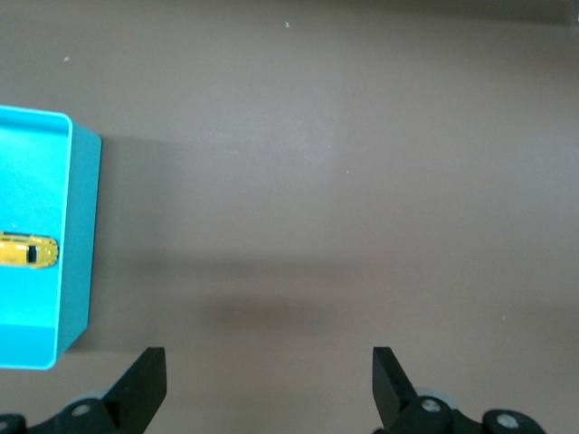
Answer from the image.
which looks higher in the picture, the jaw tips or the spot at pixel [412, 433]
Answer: The jaw tips.
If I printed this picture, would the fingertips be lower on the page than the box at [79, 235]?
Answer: Yes.
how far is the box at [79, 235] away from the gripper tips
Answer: About 41 cm.
